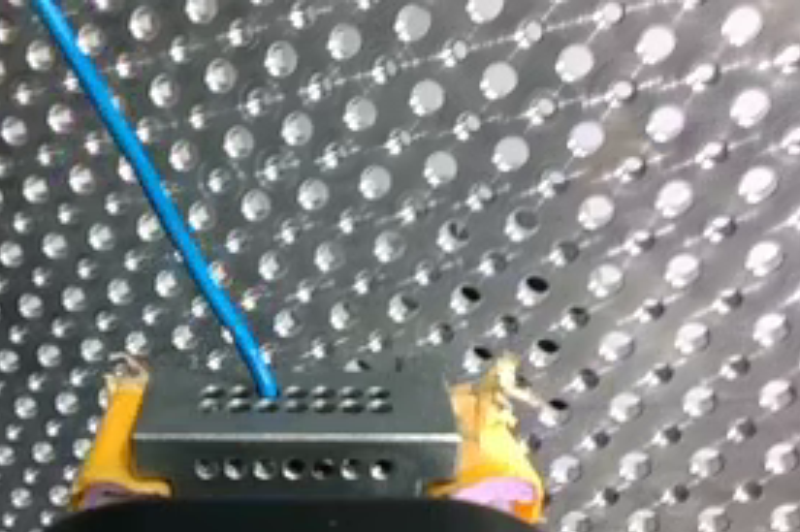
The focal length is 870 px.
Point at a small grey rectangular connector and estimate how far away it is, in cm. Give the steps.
Pixel: (356, 434)
Edges: (135, 430), (458, 430)
Size in the image = 458 − 135 = 323 px
True size ≈ 4.3 cm
Distance = focal length × true size / size in the image = 870 × 4.3 / 323 = 11.6 cm
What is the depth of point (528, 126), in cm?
23.9
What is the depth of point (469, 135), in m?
0.245
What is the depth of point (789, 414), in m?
0.245
